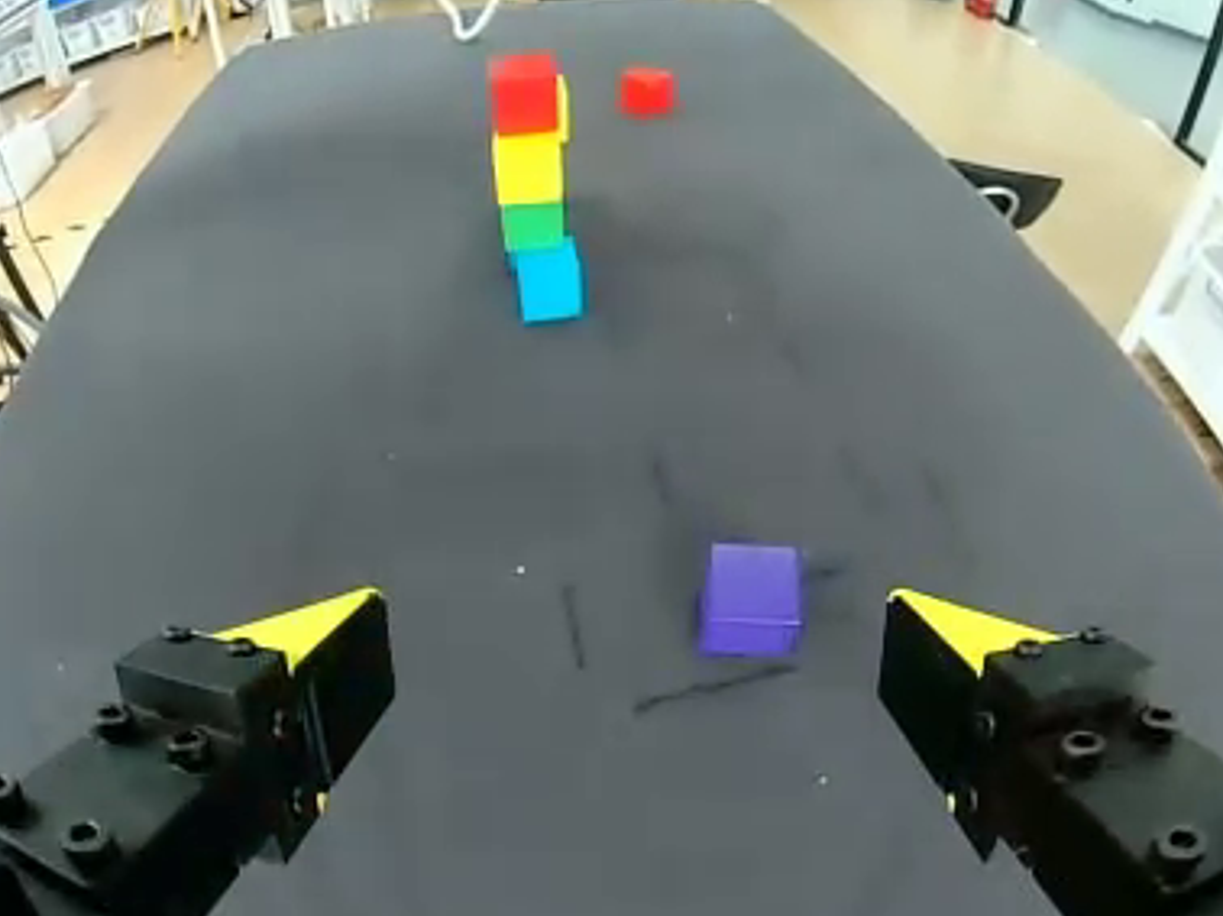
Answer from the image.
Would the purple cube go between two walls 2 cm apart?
no

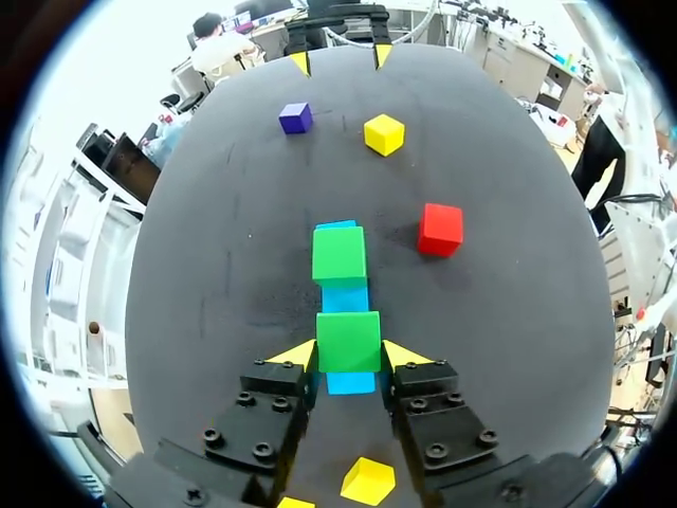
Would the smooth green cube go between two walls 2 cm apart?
no

